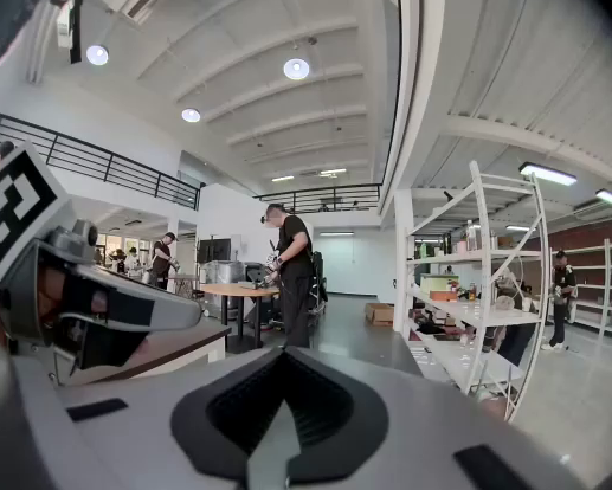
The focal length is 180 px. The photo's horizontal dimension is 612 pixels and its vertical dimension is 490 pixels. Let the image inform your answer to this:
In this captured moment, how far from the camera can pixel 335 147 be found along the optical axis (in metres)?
6.16

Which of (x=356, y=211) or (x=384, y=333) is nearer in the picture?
(x=384, y=333)

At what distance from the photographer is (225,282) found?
8.841 feet

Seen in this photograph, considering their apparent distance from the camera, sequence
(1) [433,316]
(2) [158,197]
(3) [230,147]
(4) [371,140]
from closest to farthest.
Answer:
(1) [433,316]
(2) [158,197]
(4) [371,140]
(3) [230,147]

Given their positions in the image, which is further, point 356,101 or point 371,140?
point 371,140

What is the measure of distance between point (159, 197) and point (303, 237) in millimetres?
5098

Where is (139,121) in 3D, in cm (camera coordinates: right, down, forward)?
(-458.4, -374.2, 330.1)

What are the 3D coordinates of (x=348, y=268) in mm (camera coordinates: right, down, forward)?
(1353, 716, 5616)

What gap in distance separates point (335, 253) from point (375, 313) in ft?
10.14

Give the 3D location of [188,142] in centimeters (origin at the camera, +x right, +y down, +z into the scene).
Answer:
(-368.3, -345.1, 471.8)

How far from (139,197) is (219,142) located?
3.58 m

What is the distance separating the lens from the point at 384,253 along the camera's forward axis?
5.36m

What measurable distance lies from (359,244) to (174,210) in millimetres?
5775

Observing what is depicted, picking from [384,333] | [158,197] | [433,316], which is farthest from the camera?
[158,197]

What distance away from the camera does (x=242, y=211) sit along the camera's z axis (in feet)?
14.95

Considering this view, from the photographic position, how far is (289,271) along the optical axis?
1655mm

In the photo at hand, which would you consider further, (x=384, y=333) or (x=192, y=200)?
(x=192, y=200)

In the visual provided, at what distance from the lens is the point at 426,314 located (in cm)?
218.7

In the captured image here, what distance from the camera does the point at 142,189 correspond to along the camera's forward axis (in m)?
3.73

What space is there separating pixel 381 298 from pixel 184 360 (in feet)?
18.42

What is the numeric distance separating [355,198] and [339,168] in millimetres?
2279

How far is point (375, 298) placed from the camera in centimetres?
516.8

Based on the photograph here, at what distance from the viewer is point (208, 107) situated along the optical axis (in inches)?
165.43
